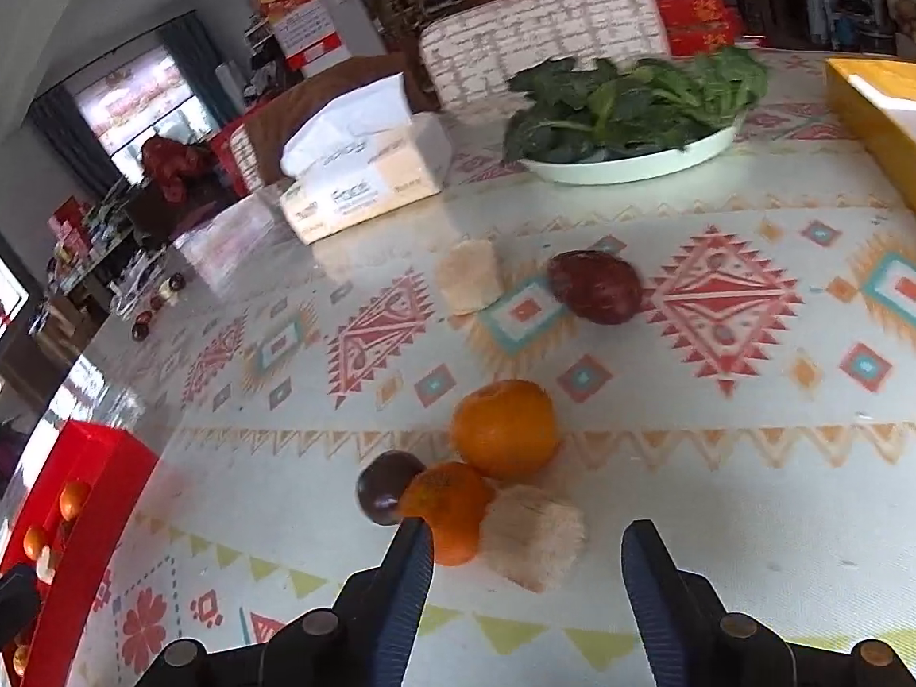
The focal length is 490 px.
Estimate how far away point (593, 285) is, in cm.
19.3
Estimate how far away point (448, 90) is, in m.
0.728
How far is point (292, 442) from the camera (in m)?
0.234
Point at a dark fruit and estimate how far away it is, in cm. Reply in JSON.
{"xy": [379, 487], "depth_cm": 16.6}
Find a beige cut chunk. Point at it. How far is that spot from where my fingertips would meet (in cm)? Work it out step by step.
Where the fingertips would meet: at (528, 537), depth: about 12.9 cm
Beige cut chunk: at (533, 534), depth: about 12.9 cm
Forward = object depth - fingertip depth = 12.9 - 12.9 = 0.0 cm
Right of the fingertips: about 0.1 cm
Down from the fingertips: about -0.1 cm
Straight-line distance = sqrt(forward^2 + right^2 + down^2) = sqrt(0.0^2 + 0.1^2 + (-0.1)^2) = 0.1 cm
